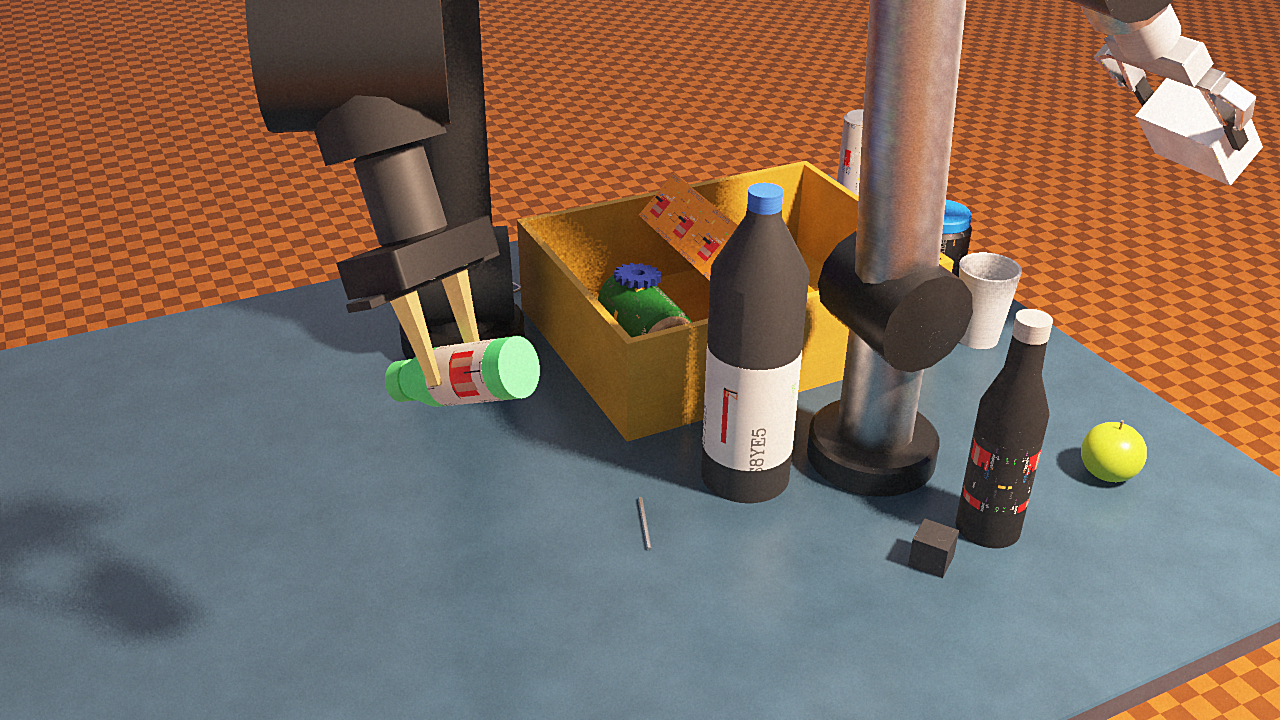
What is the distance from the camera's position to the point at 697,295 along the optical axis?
1.479 meters

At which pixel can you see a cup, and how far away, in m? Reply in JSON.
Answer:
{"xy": [988, 295], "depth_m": 1.338}

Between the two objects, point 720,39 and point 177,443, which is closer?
point 177,443

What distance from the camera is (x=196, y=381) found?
131.7 cm

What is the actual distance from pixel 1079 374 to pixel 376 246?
6.780 feet

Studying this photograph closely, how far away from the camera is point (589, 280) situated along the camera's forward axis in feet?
4.825

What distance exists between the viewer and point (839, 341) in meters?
1.298

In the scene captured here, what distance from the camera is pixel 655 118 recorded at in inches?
147.91

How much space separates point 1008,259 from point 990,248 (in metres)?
1.743

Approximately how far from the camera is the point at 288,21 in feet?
2.391

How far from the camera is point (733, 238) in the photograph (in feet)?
3.405

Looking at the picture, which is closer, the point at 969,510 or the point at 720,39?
the point at 969,510

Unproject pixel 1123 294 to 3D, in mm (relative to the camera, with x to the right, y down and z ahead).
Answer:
(1159, -157, 2848)

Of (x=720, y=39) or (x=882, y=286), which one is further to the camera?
(x=720, y=39)

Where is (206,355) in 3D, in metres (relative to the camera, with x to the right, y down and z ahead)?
(-0.497, -0.005, 1.362)

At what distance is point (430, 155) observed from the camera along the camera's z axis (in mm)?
1176

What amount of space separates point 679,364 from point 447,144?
1.043ft

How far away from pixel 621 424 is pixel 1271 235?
2547mm
